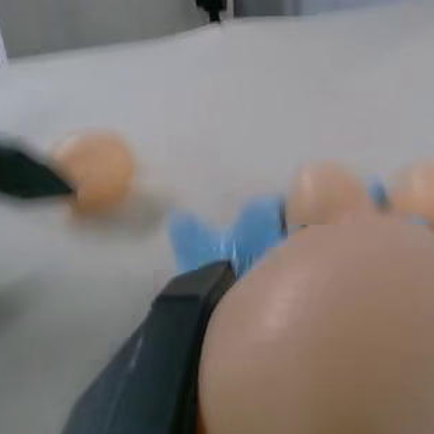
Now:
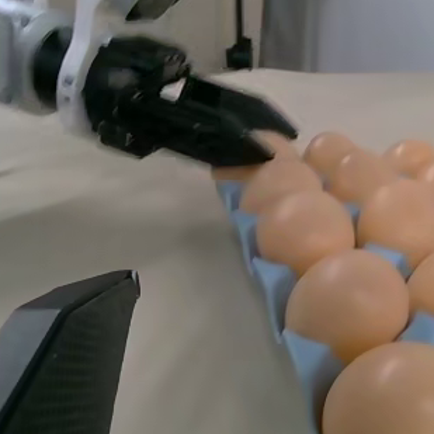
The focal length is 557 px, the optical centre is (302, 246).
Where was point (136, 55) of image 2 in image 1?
moved
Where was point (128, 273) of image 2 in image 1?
on the gripper
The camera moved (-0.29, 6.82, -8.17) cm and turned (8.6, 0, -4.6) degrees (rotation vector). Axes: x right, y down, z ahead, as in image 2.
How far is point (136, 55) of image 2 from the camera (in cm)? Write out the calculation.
In image 1: it moved, so can't triangulate
Depth ≈ 29.1 cm
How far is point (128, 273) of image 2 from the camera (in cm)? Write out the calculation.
In image 1: it moves with the camera, so can't triangulate
Depth ≈ 10.3 cm
